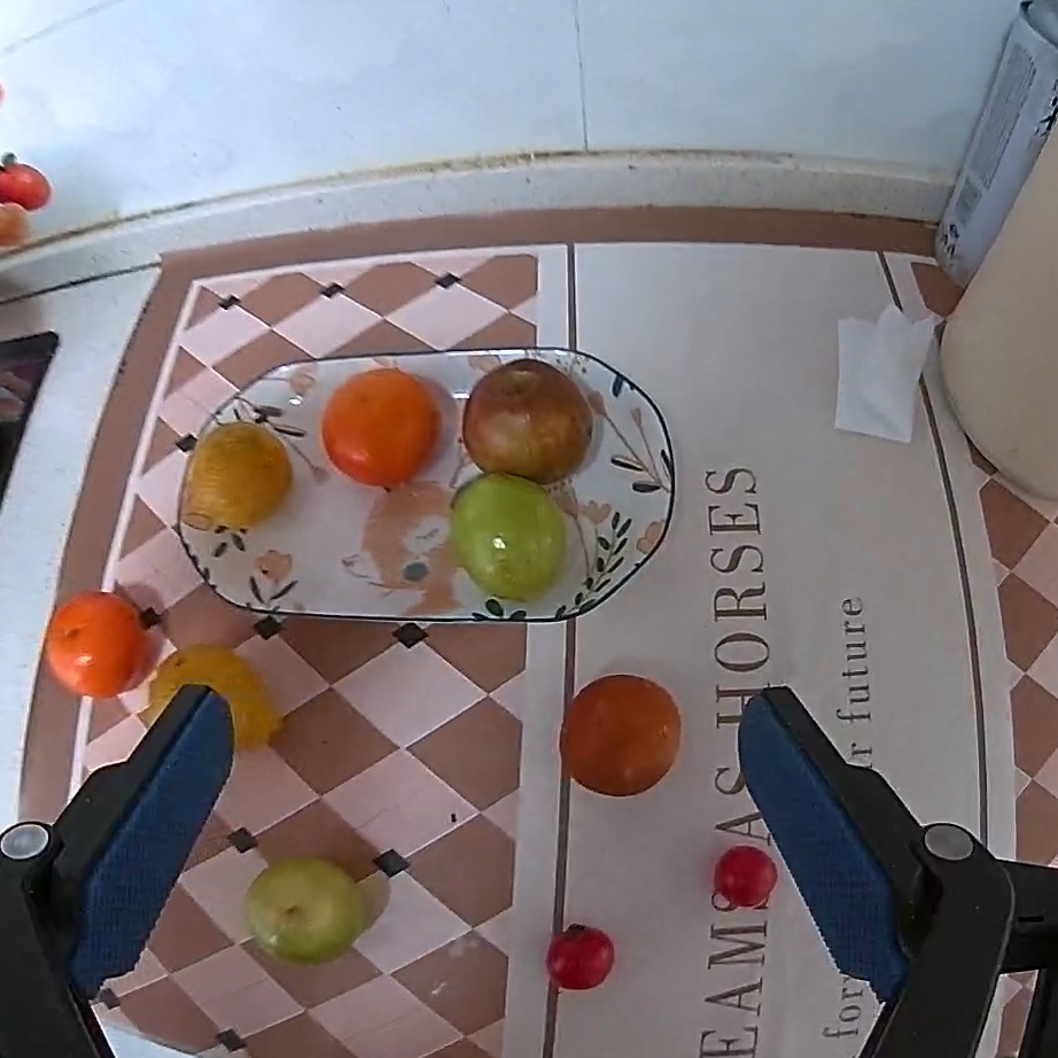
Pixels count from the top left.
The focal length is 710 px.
1. If tape were laid horizontally from the left edge of the picture, which would it reach using less tape, the white tissue or the dark orange near 617,744?
[1] the white tissue
[2] the dark orange
[2]
2. Suppose a robot must pull the white tissue, not push it, so it ends up further off-centre in the image. Which side of the white tissue should the gripper hold, left or right?
[1] right
[2] left
[1]
